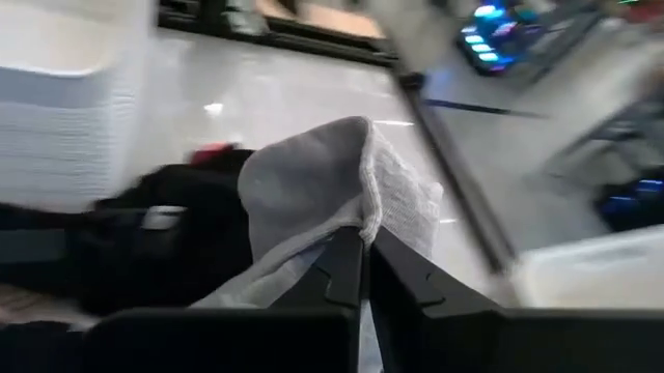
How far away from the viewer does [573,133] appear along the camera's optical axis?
3008mm

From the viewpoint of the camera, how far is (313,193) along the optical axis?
0.412 feet

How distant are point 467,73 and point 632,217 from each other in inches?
62.19

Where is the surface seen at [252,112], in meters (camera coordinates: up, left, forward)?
(0.108, 0.117, 0.503)

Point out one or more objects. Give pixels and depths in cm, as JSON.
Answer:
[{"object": "light grey knitted sock", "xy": [323, 197], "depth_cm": 12.4}]

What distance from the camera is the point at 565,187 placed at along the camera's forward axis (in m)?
2.417

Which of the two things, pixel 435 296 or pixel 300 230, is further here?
pixel 300 230

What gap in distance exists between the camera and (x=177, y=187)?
288 millimetres

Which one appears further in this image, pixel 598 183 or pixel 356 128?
pixel 598 183

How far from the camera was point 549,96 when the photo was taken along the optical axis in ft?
10.595

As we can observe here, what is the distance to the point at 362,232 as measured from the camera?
0.094 meters

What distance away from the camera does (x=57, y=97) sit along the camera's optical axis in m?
0.191

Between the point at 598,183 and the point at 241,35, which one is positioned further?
the point at 598,183

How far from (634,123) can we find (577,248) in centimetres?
291.0

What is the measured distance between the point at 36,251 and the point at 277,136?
308 mm

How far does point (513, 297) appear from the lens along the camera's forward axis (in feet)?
0.731

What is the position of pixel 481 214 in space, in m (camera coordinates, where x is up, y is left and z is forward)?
(-0.050, -0.248, 0.550)

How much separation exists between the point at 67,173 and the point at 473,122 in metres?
2.583
